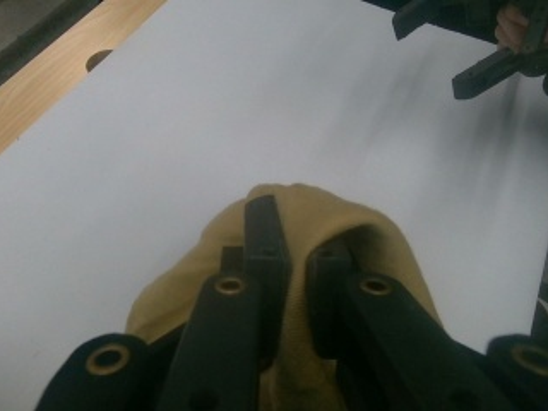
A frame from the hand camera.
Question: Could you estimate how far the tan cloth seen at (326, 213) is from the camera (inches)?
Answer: 3.8 inches

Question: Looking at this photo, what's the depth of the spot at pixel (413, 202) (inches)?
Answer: 14.3 inches

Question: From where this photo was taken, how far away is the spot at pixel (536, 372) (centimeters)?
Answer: 5.8 centimeters

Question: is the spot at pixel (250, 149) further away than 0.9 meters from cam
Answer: No

